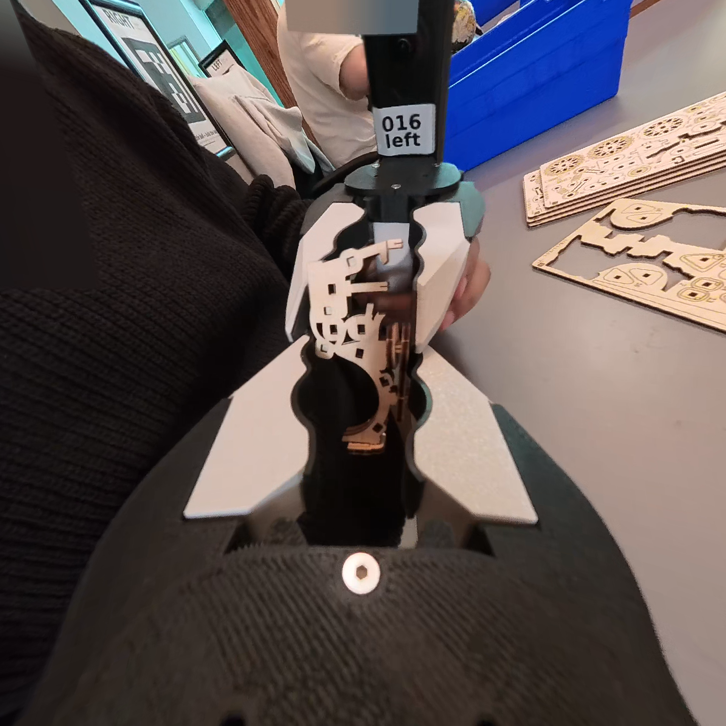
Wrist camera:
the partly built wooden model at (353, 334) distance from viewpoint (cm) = 12.6
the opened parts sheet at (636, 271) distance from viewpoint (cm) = 20.4
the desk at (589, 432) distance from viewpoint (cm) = 16.3
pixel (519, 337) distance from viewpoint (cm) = 22.2
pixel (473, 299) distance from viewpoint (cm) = 20.3
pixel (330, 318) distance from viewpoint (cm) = 12.5
